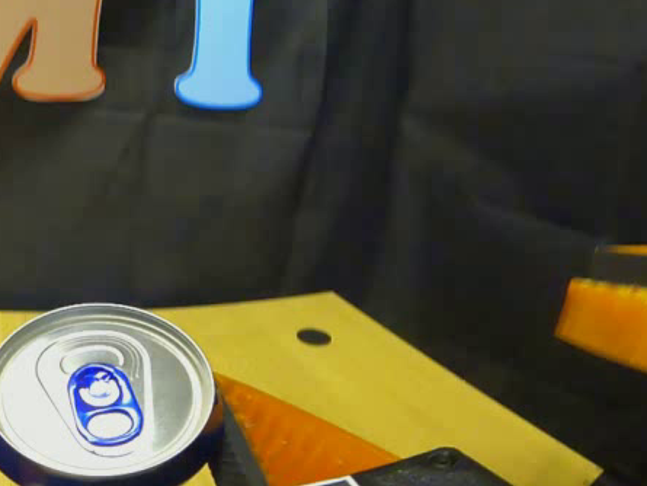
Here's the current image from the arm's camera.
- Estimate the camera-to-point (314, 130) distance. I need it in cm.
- 81.2 cm.
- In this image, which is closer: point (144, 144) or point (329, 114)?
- Point (144, 144).
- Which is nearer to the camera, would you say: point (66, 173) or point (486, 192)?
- Point (66, 173).
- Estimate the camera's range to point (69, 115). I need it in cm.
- 54.2 cm.
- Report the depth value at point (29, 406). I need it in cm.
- 9.5 cm.
